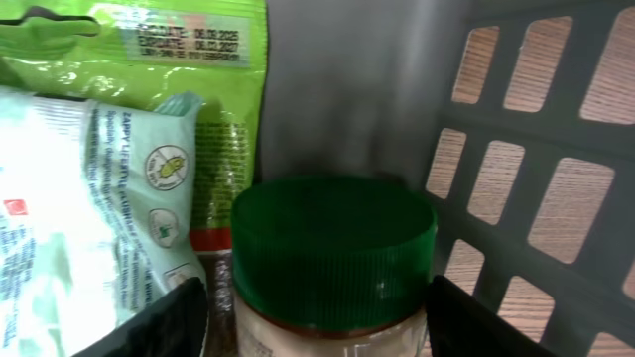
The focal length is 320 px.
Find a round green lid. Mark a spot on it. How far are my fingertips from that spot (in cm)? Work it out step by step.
Where the fingertips would meet: at (314, 293), depth ≈ 9.5 cm
Round green lid: at (333, 233), depth ≈ 8.1 cm
Ahead = object depth - fingertip depth = 8.1 - 9.5 = -1.4 cm
Right of the fingertips ≈ 0.5 cm
Down from the fingertips ≈ -2.0 cm
Distance = √(ahead² + right² + down²) = √((-1.4)² + 0.5² + (-2.0)²) = 2.5 cm
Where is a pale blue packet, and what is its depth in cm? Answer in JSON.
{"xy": [97, 256], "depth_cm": 8.8}
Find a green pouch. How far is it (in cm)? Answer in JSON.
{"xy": [122, 53], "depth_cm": 10.4}
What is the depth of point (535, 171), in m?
0.09
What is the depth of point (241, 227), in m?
0.08
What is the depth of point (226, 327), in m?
0.12
